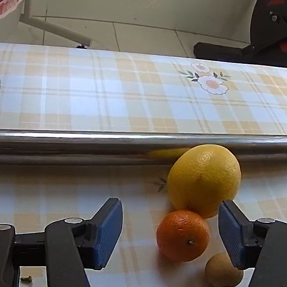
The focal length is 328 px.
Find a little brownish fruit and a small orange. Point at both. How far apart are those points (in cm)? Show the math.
Little brownish fruit: pixel (222, 270), depth: about 21.3 cm
Small orange: pixel (182, 235), depth: about 21.4 cm
Gap in the image plane: about 3.9 cm
Depth gap = 21.4 - 21.3 = 0.1 cm
Total distance = sqrt(gap in the image plane^2 + depth gap^2) = sqrt(3.9^2 + 0.1^2) = 3.9 cm
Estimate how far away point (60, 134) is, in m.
0.240
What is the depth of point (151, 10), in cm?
138.3
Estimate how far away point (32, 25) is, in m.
1.107
